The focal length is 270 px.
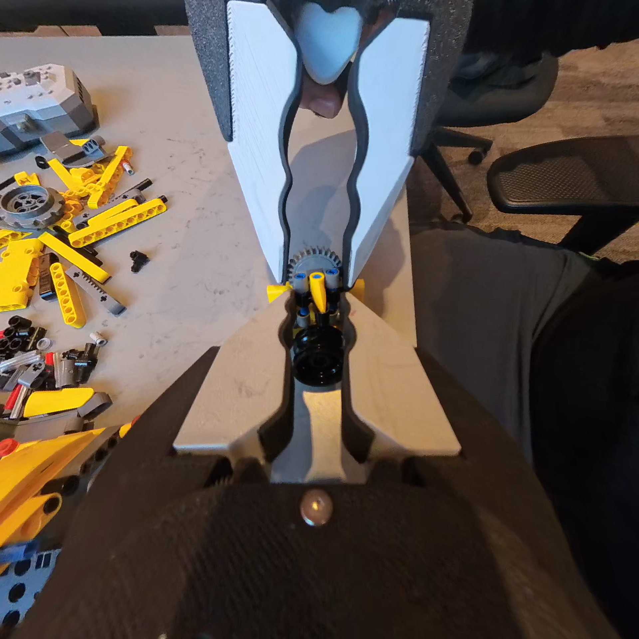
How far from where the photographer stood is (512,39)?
0.200 meters

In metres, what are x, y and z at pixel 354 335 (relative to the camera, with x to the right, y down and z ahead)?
(0.013, 0.006, 0.101)

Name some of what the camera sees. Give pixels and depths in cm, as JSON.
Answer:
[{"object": "wheel", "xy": [317, 356], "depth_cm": 13.7}, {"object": "table", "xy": [193, 276], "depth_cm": 19.5}, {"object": "gear", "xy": [314, 264], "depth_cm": 13.5}]

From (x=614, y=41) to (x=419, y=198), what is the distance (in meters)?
0.919

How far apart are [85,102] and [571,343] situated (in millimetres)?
486

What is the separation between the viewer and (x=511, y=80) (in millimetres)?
621

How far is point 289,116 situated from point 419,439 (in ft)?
0.406

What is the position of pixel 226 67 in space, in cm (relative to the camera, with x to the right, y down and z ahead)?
(-3.4, -9.1, 9.7)

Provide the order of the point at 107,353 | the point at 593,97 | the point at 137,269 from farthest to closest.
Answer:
the point at 593,97
the point at 137,269
the point at 107,353

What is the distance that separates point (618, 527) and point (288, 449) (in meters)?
0.214

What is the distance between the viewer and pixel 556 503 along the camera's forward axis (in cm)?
20.6

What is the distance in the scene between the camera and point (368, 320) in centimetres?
10.7

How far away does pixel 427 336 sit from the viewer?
0.872 ft

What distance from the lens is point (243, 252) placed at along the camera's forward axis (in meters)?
0.202

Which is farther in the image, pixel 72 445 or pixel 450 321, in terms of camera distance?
pixel 450 321

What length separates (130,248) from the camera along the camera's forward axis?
0.207 meters

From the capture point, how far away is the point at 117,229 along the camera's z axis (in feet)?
0.684

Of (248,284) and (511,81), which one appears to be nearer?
(248,284)
